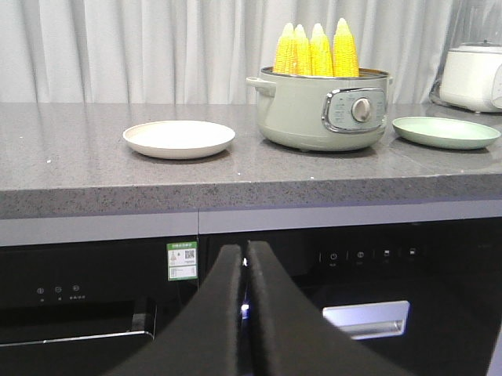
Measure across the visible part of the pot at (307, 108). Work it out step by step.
True size ≈ 22.7 cm
Edge pixels: (257, 108), (385, 110)
Size in pixels = √((385 - 257)² + (110 - 108)²) = 128 px
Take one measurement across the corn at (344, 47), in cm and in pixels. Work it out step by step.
True size ≈ 4.1 cm
Edge pixels: (333, 47), (354, 47)
Size in pixels = 354 - 333 = 21 px
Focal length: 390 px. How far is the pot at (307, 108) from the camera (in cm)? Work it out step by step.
Depth = focal length × true size / size in pixels = 390 × 22.7 / 128 = 69.2 cm
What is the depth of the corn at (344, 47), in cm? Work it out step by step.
Depth = focal length × true size / size in pixels = 390 × 4.1 / 21 = 76.1 cm
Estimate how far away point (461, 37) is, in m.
1.185
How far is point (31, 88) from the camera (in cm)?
108.3
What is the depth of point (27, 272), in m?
0.561
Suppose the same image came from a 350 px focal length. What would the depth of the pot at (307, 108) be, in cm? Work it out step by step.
Depth = focal length × true size / size in pixels = 350 × 22.7 / 128 = 62.1 cm
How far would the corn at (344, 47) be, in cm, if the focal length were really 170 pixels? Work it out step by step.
Depth = focal length × true size / size in pixels = 170 × 4.1 / 21 = 33.2 cm
